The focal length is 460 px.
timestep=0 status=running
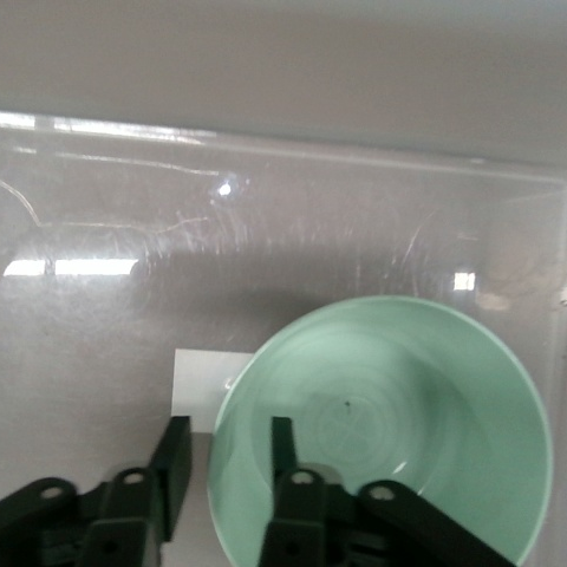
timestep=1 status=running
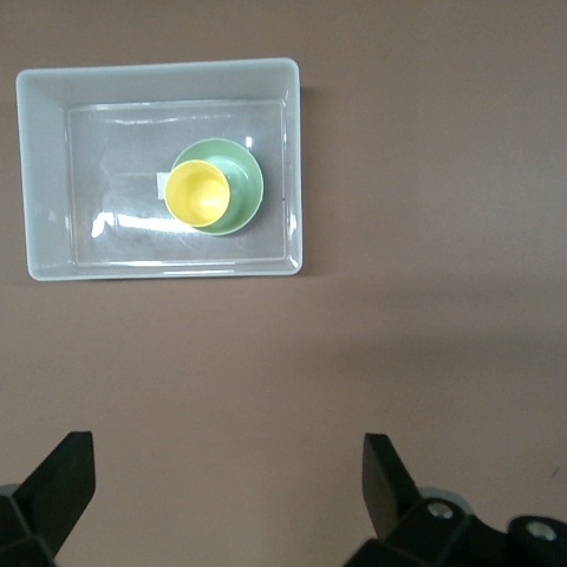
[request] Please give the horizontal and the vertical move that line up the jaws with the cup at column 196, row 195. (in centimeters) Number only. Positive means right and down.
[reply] -6.4, -14.0
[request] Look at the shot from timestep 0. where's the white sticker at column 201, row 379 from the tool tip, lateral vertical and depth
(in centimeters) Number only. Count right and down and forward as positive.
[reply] -1.4, -2.0, +3.5
